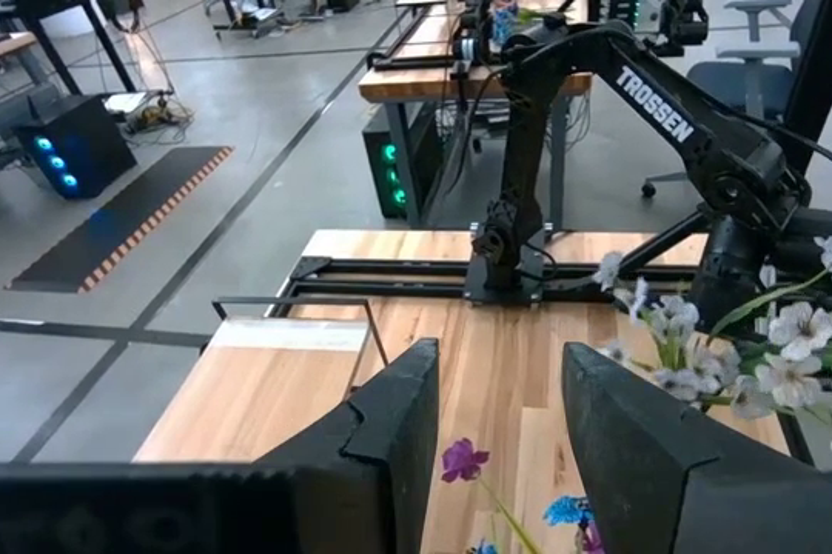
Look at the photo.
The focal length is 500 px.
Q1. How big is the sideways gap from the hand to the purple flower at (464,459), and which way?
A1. That's 9 mm to the left.

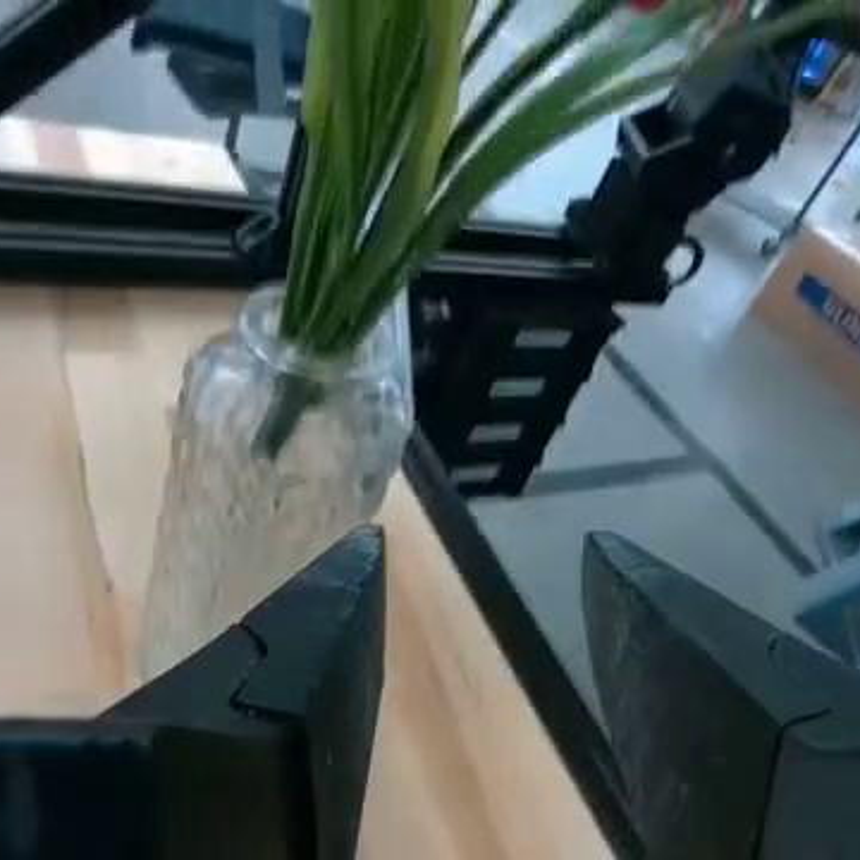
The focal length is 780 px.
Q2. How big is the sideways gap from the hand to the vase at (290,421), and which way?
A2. That's 39 mm to the left.

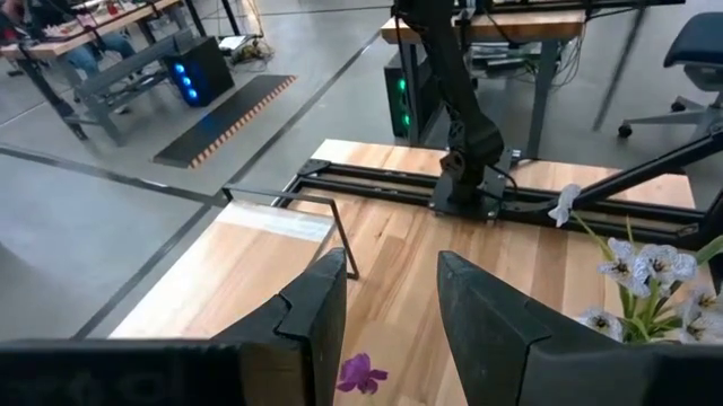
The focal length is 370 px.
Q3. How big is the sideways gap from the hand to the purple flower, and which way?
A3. That's 13 mm to the left.

